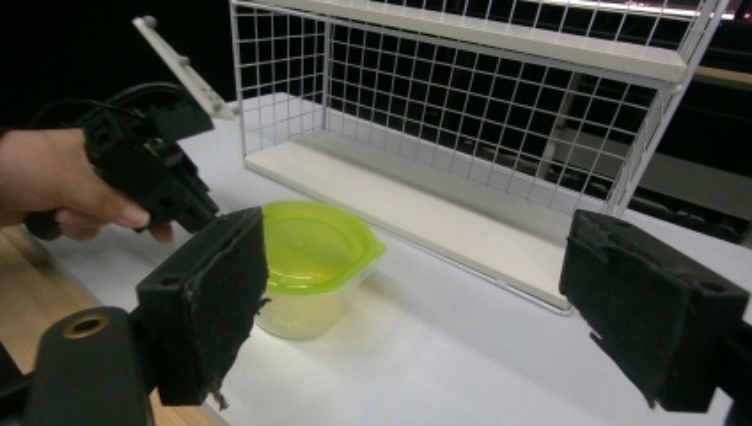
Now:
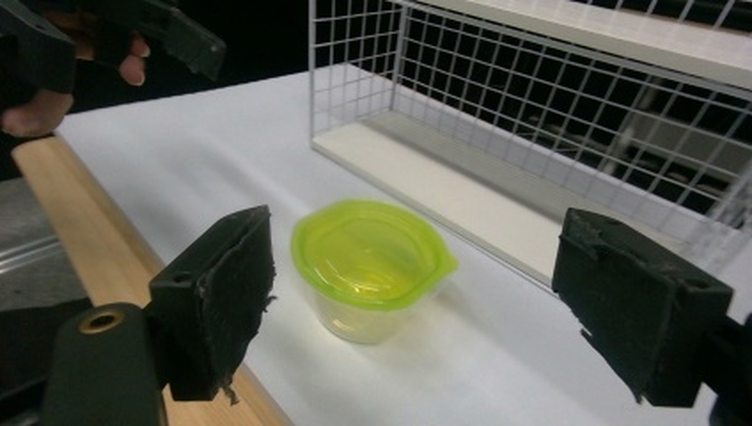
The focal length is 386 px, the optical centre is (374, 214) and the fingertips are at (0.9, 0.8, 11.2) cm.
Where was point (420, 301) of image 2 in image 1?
[352, 286]
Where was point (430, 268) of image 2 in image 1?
[358, 255]
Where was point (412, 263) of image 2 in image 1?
[341, 252]
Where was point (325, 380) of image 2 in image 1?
[262, 379]
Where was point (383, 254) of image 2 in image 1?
[313, 247]
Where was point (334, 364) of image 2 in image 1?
[271, 363]
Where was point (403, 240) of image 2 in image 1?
[332, 233]
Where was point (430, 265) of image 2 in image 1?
[358, 252]
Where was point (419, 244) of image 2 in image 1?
[347, 235]
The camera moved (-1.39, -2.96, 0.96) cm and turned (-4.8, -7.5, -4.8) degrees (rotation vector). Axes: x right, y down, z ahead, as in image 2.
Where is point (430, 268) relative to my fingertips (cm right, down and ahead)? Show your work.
In image 1: (358, 255)
Lens distortion: small
Without the rotation = (358, 255) rotated by (4.8, 7.5, 4.8) degrees = (407, 223)
Shift in y = 223 − 268 = -45 px
Pixels from centre = 223 − 214 = 9 px
Depth = (focal length × move down − pixels from centre × move ahead) / shift = (386 × (-2.96) − 9 × 0.96) / (-45) = (-1142.56 − 8.64) / (-45) = -1151.2 / (-45) = 25.6 cm
Right of the camera = (x − centre x) × depth / focal length = (430 − 374) × 25.6 / 386 = 3.7 cm
Down from the camera = (y − centre y) × depth / focal length = (268 − 214) × 25.6 / 386 = 3.6 cm
Offset = (right, down, depth) − fingertips = (3.7, 3.6, 25.6) − (0.9, 0.8, 11.2) = (2.8, 2.8, 14.4) cm
Between the fingers? no
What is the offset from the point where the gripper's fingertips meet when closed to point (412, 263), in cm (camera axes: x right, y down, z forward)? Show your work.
In image 1: (341, 252)
Lens distortion: small
Without the rotation = (341, 252) rotated by (4.8, 7.5, 4.8) degrees = (390, 219)
Shift in y = 219 − 263 = -44 px
Pixels from centre = 219 − 214 = 5 px
Depth = (focal length × move down − pixels from centre × move ahead) / shift = (386 × (-2.96) − 5 × 0.96) / (-44) = (-1142.56 − 4.8) / (-44) = -1147.36 / (-44) = 26.1 cm
Right of the camera = (x − centre x) × depth / focal length = (412 − 374) × 26.1 / 386 = 2.6 cm
Down from the camera = (y − centre y) × depth / focal length = (263 − 214) × 26.1 / 386 = 3.3 cm
Offset = (right, down, depth) − fingertips = (2.6, 3.3, 26.1) − (0.9, 0.8, 11.2) = (1.7, 2.5, 14.9) cm
Between the fingers? no
